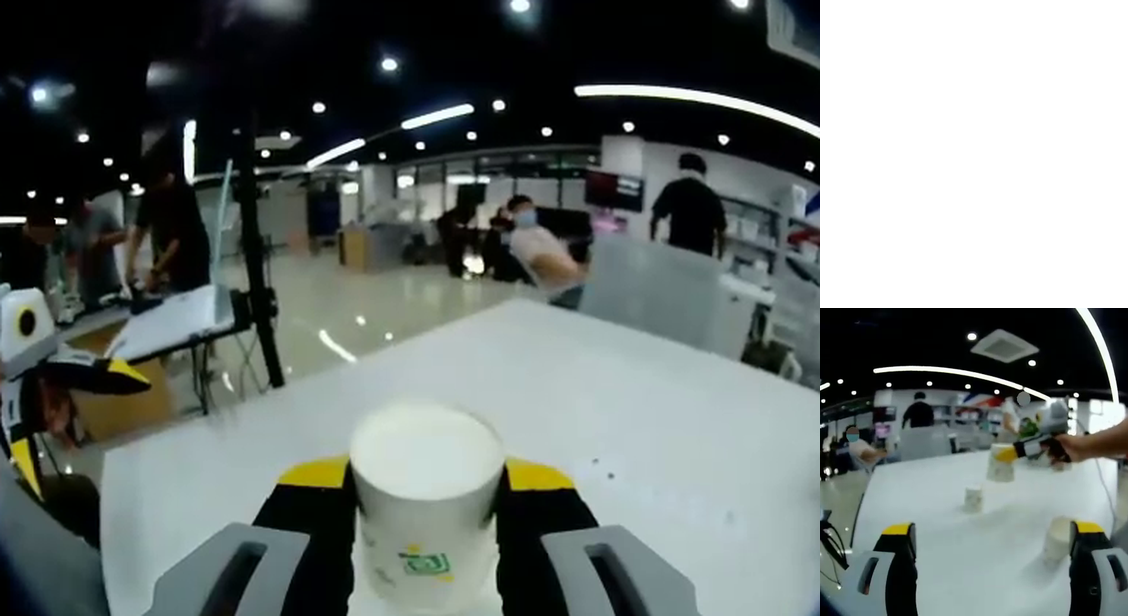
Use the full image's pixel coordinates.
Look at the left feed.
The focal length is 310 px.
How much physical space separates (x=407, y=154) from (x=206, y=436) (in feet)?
19.80

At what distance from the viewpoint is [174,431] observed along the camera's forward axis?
0.37 metres

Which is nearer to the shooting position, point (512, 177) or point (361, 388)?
point (361, 388)

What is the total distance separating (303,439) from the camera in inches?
15.38

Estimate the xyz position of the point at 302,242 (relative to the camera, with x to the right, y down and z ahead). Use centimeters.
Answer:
(-212.3, -130.4, 573.3)

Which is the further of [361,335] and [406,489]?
[361,335]

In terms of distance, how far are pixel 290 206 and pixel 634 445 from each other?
6150 millimetres

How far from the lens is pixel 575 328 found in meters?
0.76

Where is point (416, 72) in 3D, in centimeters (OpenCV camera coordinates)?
(3.9, -290.4, 299.8)

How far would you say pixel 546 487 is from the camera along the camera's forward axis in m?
0.08

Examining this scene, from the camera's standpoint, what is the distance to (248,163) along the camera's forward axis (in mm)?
481

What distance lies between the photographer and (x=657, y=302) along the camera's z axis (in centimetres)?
69.2

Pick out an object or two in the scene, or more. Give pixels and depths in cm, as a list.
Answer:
- dark stand (255, 259): 56.1 cm
- white paper cup (427, 512): 7.3 cm

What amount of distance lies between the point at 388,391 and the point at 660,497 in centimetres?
45.2

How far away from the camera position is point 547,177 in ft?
15.57

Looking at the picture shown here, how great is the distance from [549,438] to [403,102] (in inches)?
189.41

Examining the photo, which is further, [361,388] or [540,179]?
[540,179]

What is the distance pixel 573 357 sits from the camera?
599mm
